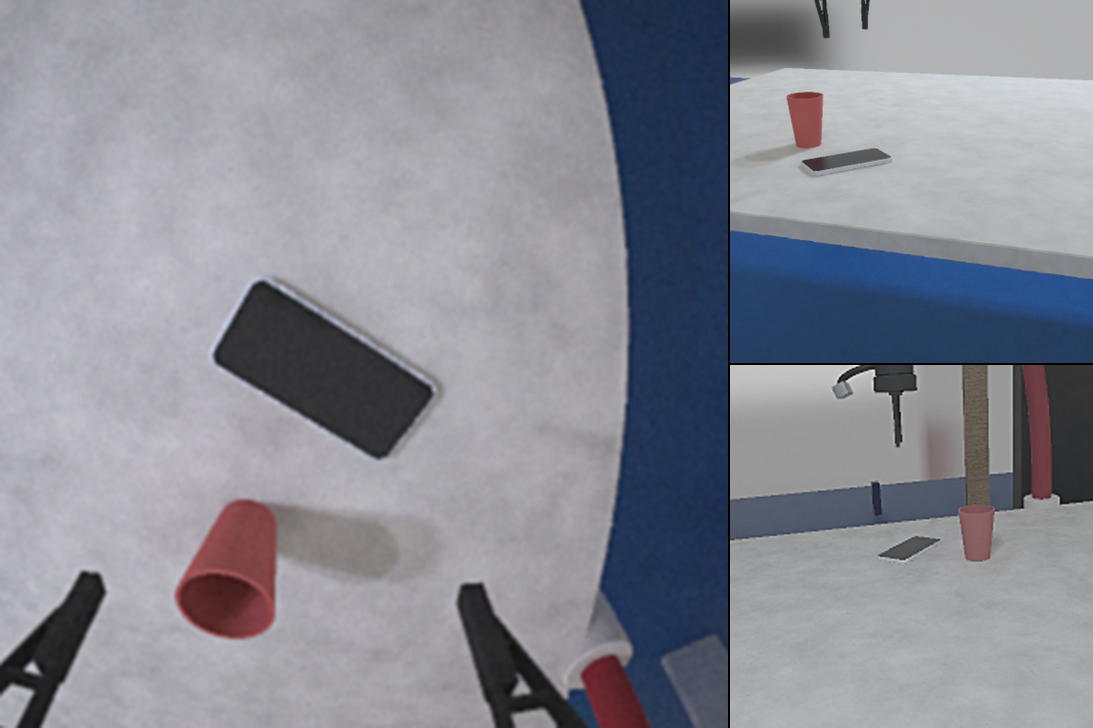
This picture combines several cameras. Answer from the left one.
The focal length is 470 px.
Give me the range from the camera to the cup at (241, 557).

275 mm

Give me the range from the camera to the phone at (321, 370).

312 mm

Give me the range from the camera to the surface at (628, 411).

1171 mm

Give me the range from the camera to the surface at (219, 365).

307 mm

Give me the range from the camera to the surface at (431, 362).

324 mm

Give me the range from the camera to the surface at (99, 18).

234 mm

